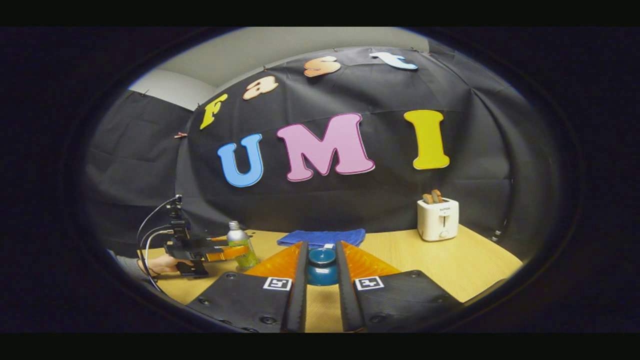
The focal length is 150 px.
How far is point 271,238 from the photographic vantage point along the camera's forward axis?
0.744 m

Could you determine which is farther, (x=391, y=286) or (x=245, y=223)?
(x=245, y=223)

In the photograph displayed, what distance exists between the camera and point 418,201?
467mm

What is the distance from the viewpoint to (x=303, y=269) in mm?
91

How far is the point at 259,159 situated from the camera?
68.1cm

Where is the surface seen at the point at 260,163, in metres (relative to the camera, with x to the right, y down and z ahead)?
(-0.290, -0.159, 0.687)

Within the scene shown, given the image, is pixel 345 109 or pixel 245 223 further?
pixel 245 223

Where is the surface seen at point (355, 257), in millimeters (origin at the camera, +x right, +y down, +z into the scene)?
(28, 60, 108)

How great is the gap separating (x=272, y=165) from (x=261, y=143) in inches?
5.52

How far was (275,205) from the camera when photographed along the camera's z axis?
73.5cm

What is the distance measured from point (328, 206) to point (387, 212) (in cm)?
24.5

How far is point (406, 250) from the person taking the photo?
368 mm

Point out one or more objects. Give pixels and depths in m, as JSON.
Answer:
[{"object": "dark teal teacup lid", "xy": [322, 268], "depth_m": 0.110}]

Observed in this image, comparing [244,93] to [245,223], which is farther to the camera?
[245,223]

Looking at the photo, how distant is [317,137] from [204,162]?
886 mm

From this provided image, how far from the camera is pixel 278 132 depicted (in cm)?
60.6

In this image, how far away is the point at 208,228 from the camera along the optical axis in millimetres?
888

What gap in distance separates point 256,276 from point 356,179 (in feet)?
1.723
